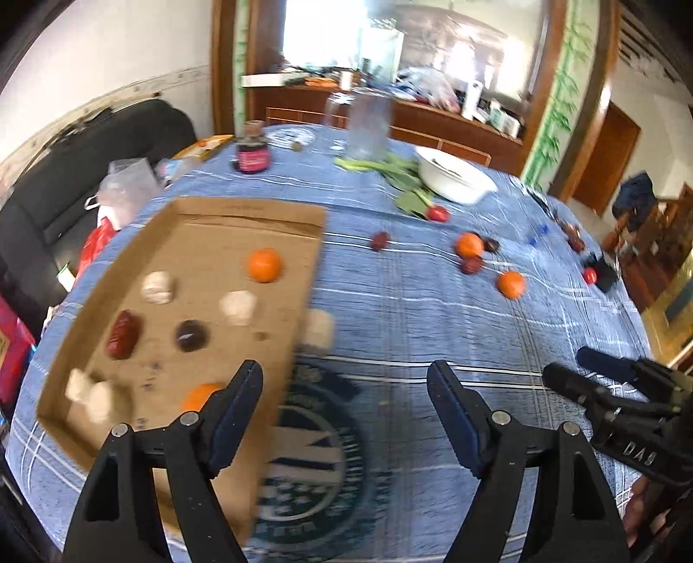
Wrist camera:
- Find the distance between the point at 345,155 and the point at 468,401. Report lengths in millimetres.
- roughly 485 millimetres
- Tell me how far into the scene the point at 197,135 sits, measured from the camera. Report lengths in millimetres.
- roughly 1116 millimetres
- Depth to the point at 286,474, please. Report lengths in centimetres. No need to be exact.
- roughly 14 centimetres
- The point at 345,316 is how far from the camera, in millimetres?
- roughly 234 millimetres
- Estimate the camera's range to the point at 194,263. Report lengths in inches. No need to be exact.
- roughly 10 inches
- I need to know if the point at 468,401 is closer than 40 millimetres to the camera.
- no
